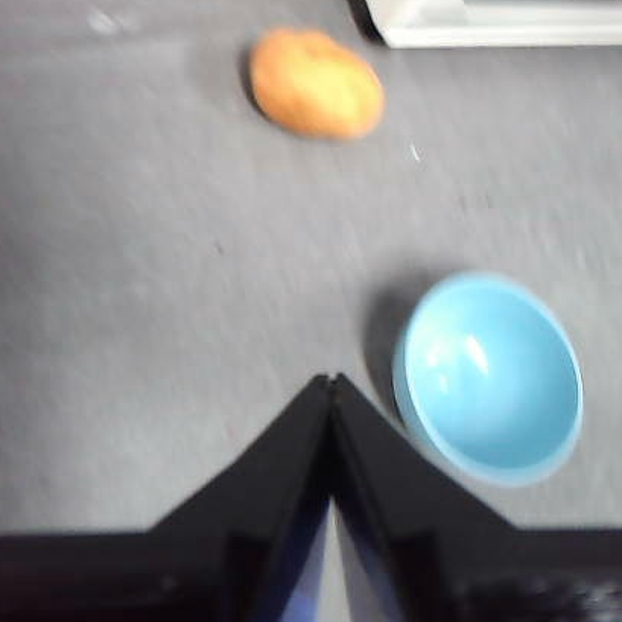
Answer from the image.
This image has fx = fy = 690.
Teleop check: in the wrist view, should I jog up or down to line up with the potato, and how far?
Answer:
2.1 cm up.
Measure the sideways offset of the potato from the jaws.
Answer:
1.1 cm to the left.
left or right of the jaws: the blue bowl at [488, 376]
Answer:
Right.
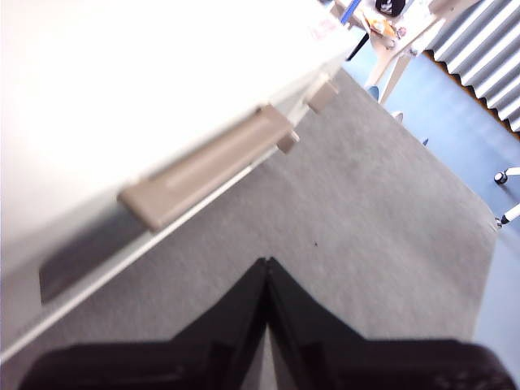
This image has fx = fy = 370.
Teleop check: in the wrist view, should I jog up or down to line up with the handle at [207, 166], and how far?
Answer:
1.0 cm up.
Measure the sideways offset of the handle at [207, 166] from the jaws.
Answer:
3.6 cm to the left.
